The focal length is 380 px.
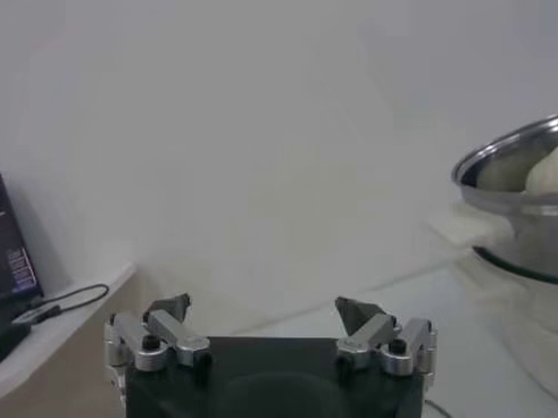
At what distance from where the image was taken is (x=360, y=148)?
0.63 metres

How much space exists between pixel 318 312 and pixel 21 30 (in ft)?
2.38

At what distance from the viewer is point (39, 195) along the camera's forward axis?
26.59 inches

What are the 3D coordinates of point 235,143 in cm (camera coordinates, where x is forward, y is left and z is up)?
(64.1, 7.5, 11.2)

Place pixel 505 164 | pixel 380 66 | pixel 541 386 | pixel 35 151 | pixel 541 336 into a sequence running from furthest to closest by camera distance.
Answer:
pixel 35 151 > pixel 380 66 > pixel 505 164 > pixel 541 386 > pixel 541 336

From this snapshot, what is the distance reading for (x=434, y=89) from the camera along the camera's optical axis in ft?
2.00

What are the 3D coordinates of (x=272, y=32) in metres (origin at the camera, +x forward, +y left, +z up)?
(0.602, 0.012, 0.284)

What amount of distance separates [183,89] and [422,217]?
1.510 ft

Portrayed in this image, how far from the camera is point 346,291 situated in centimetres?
68.3

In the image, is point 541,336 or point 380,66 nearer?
point 541,336

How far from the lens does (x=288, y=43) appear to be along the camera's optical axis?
605mm

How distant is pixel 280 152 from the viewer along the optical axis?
640 millimetres

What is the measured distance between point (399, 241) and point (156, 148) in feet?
1.49

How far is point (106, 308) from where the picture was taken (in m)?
0.71

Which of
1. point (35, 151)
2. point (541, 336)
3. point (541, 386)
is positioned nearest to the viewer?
point (541, 336)

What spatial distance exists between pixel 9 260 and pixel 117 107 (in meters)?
0.36

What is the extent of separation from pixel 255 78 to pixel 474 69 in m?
0.34

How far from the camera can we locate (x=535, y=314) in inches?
13.28

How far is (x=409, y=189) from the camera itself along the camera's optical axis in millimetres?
644

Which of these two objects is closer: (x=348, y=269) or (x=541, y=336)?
(x=541, y=336)

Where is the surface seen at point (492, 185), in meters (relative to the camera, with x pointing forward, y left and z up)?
(0.425, -0.232, 0.025)

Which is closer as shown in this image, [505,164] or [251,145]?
[505,164]

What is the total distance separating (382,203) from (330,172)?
4.10 inches
